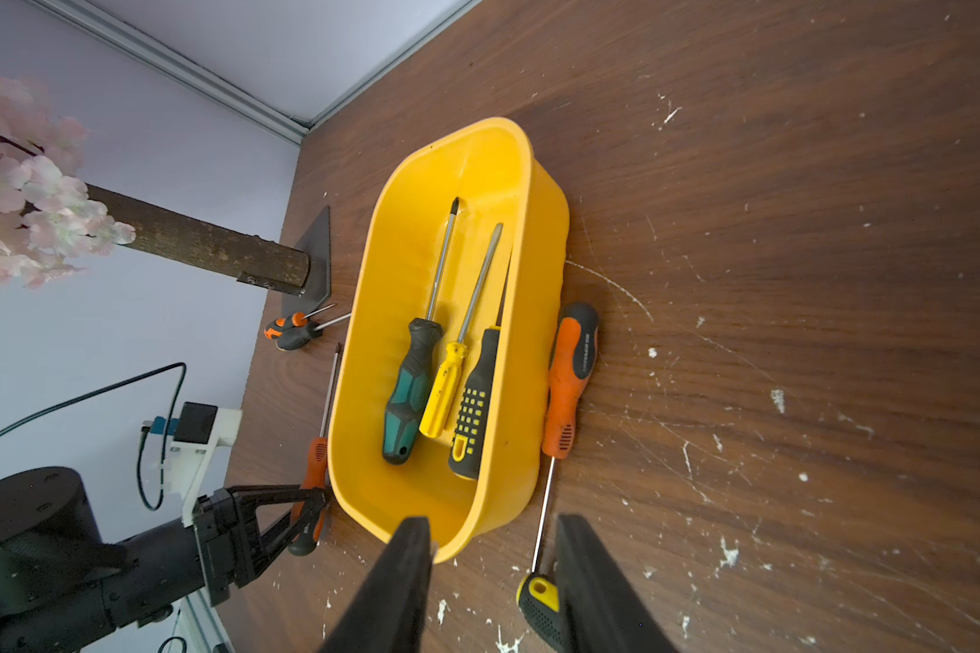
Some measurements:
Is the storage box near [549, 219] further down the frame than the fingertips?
No

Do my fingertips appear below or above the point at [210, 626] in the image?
Above

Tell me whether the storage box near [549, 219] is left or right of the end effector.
Right

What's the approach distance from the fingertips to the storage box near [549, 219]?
177 mm

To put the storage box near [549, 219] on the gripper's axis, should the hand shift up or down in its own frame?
Up

